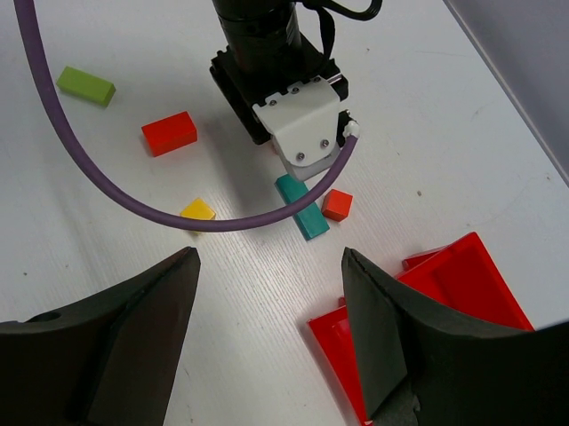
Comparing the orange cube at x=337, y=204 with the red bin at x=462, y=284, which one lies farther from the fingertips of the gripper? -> The red bin
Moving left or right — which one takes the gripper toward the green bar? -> Left
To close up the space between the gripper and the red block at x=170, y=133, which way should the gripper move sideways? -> Left
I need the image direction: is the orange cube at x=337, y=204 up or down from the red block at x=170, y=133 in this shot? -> Down
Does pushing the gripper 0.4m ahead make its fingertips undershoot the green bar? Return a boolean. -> False
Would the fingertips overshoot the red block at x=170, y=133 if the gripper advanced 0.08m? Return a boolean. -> False
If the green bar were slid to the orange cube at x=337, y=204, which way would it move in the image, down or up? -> Down
